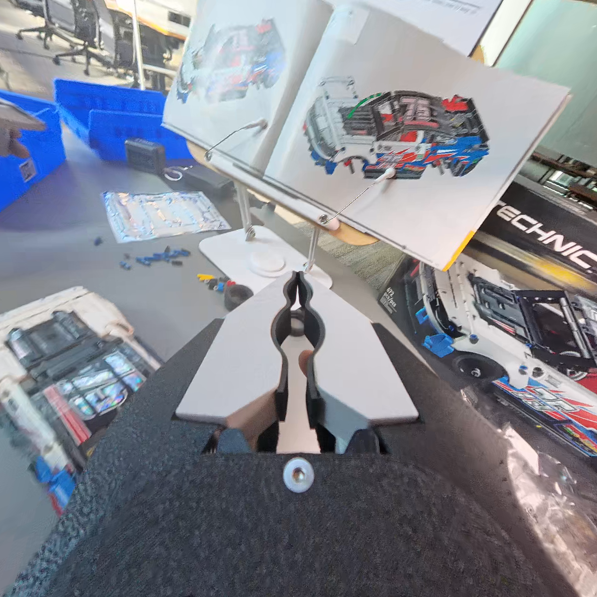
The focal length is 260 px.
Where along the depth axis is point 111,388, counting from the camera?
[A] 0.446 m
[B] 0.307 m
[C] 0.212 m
[C]
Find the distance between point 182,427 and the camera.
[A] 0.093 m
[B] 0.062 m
[B]
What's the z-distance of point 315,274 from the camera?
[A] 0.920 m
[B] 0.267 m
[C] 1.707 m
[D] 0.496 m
[D]
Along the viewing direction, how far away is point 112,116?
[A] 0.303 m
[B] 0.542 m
[B]
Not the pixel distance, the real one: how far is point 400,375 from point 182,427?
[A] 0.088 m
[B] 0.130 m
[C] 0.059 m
[C]
